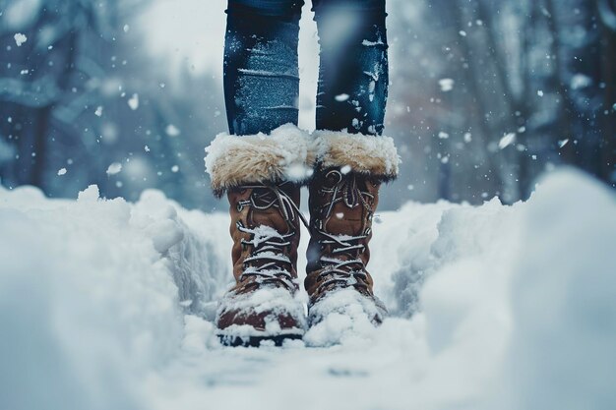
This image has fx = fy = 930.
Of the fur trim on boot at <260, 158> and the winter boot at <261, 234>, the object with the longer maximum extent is the winter boot.
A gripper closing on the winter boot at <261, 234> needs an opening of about 0.09 m.
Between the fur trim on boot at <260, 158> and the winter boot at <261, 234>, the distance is 0.10 m.
